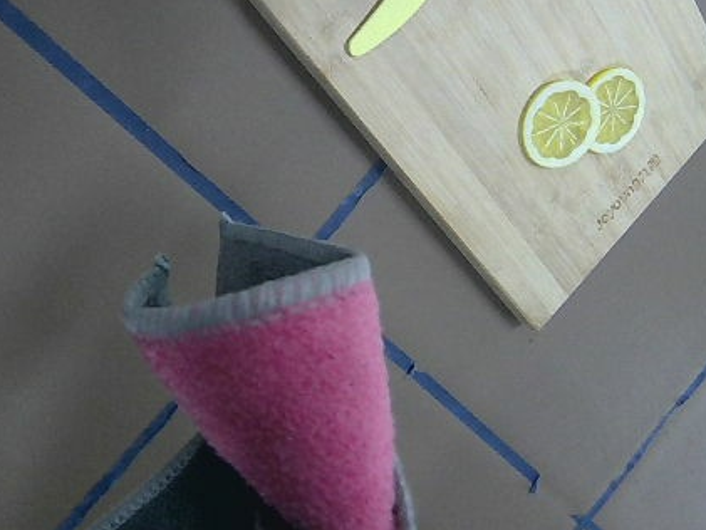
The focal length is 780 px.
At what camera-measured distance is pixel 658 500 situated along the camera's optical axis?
29.17 inches

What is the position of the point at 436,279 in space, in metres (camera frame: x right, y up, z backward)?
(0.057, -0.009, -0.534)

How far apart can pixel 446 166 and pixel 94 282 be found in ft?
0.73

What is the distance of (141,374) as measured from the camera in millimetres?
452

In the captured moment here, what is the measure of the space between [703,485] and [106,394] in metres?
0.59

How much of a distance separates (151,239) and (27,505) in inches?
6.66

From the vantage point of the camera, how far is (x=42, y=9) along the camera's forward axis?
0.36 m

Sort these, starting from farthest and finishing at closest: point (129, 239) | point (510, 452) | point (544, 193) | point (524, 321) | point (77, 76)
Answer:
point (510, 452)
point (524, 321)
point (544, 193)
point (129, 239)
point (77, 76)

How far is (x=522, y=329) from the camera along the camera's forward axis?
1.927ft

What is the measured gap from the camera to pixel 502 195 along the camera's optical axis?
0.52m

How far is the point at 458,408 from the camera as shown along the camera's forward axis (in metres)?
0.58

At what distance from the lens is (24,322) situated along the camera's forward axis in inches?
16.11

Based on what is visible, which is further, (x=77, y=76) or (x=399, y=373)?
(x=399, y=373)

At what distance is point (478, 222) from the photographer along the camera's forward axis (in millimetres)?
517

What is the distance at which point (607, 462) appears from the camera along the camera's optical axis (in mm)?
687

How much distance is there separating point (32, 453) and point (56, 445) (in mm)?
13

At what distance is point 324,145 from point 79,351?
182mm

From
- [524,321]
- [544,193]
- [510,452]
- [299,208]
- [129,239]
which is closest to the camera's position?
[129,239]

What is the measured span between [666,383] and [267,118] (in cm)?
44.4

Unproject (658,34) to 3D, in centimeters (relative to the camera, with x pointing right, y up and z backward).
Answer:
(20.9, 15.8, -53.7)

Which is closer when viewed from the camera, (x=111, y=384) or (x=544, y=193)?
(x=111, y=384)

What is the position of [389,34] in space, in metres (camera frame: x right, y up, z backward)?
(0.021, 0.131, -0.438)

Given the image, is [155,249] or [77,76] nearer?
[77,76]
